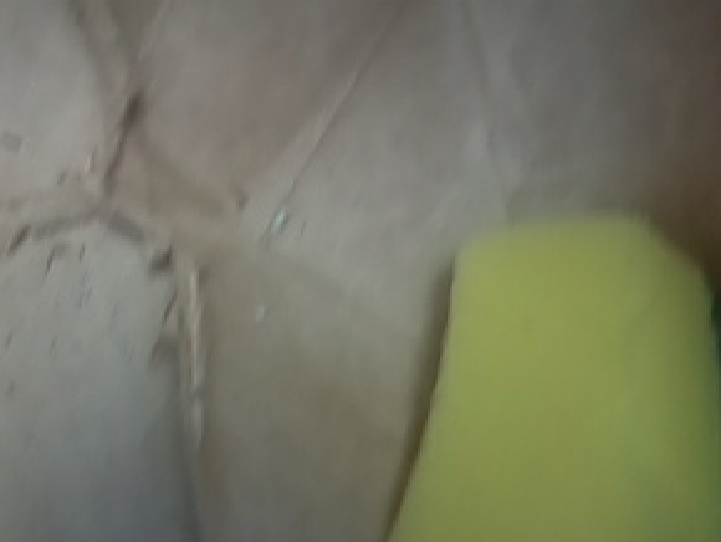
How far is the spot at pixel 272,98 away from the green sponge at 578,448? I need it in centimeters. Just about 6 cm.
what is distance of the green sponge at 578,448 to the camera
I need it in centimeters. Approximately 10 cm.
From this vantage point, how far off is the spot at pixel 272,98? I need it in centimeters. The spot at pixel 272,98 sits about 12 cm away.
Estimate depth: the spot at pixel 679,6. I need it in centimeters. Around 11 cm.
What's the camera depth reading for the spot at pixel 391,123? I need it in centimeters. Roughly 12 cm.
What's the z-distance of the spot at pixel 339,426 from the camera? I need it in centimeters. 12 cm from the camera.
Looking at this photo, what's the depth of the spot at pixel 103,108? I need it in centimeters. I'd say 11 cm.
